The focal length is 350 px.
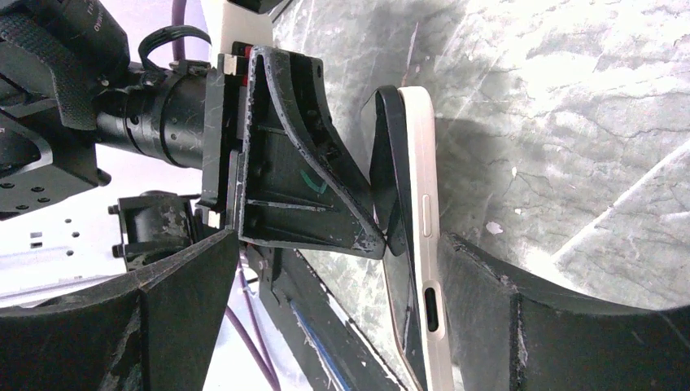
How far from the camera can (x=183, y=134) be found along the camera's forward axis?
193 mm

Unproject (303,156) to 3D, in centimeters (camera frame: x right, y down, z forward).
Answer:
(-2.4, -1.9, 18.0)

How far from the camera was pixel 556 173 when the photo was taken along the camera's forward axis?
14.1 centimetres

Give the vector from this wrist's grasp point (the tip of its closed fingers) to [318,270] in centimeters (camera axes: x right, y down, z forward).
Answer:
(-2.5, 5.1, 17.6)

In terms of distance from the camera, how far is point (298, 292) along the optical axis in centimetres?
36.7

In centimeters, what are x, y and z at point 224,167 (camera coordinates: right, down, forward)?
(-6.6, -1.4, 18.5)

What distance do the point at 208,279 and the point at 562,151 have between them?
0.14 metres

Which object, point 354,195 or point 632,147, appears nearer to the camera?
point 632,147

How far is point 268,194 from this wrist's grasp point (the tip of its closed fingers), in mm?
62

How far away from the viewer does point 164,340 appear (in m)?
0.09

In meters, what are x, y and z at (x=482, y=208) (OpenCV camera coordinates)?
(0.064, 0.007, 0.172)

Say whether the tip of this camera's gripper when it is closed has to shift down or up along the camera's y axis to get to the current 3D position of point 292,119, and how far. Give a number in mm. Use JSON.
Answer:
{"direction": "up", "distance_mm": 56}

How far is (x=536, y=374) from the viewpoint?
0.07 metres

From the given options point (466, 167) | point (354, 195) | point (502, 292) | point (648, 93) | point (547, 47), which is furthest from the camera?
point (354, 195)

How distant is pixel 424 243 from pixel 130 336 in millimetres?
100

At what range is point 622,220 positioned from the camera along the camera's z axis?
4.87 inches

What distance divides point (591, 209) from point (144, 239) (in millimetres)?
387

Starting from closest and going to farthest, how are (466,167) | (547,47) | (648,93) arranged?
1. (648,93)
2. (547,47)
3. (466,167)

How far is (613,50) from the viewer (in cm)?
12.1

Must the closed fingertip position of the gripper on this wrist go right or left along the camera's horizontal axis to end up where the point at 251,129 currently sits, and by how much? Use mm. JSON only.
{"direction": "left", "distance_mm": 44}

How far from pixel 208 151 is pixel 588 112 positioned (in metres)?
0.17

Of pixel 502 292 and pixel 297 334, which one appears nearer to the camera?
pixel 502 292

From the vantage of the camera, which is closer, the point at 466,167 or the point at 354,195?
the point at 466,167

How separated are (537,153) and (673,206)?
0.05m

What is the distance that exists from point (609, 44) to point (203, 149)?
0.18 m

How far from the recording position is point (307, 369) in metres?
0.36

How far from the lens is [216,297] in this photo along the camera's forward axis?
0.412 feet
